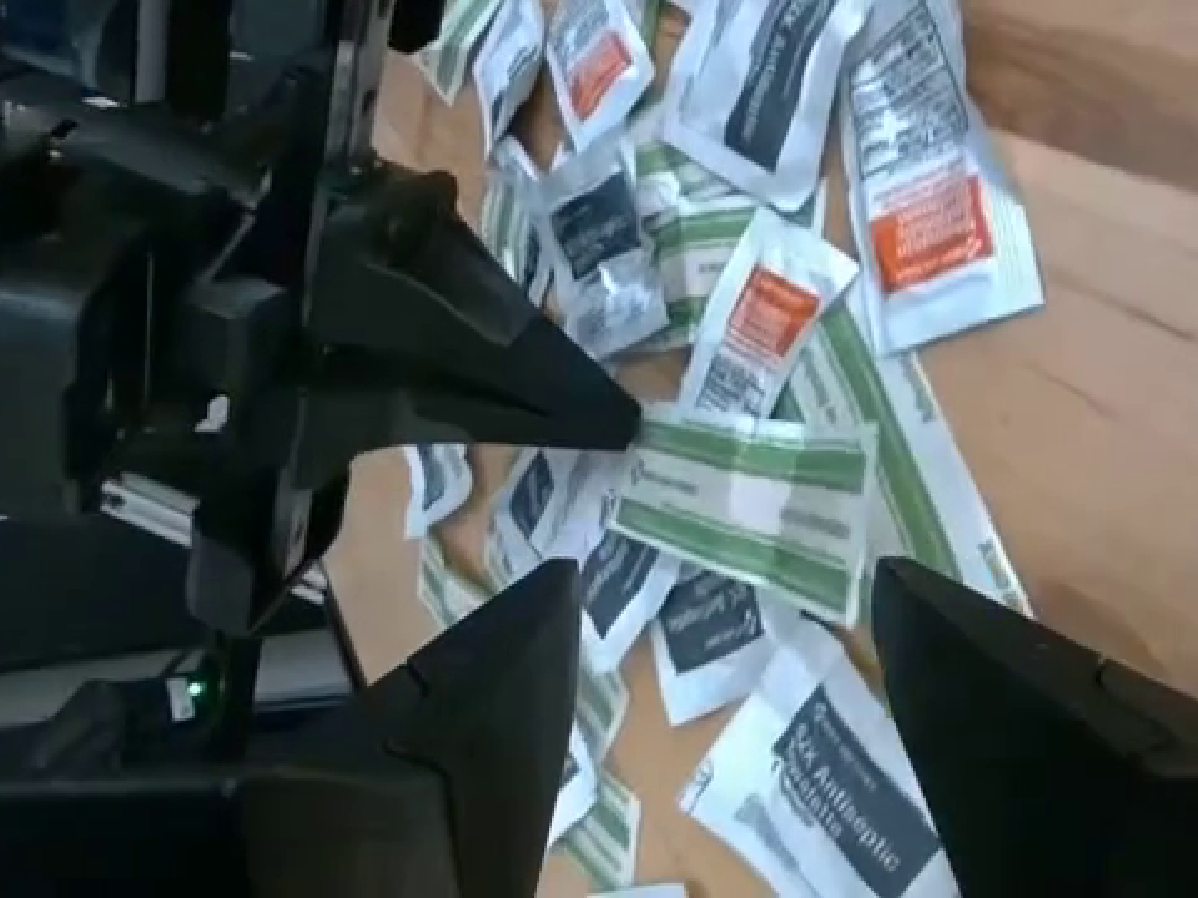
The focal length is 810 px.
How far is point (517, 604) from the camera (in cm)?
8.8
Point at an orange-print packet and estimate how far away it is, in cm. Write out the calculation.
Location: (937, 208)
Edges: (852, 184), (994, 156)
Apparent size = sqrt((994 - 852)^2 + (184 - 156)^2) = 145 px
True size: about 2.7 cm
Depth = focal length * true size / apparent size = 810 * 2.7 / 145 = 15.1 cm
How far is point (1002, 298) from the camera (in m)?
0.132
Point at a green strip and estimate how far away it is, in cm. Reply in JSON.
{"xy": [700, 540], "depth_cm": 18.5}
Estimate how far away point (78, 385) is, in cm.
13.4
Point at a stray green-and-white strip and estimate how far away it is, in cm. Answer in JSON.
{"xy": [600, 844], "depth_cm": 22.4}
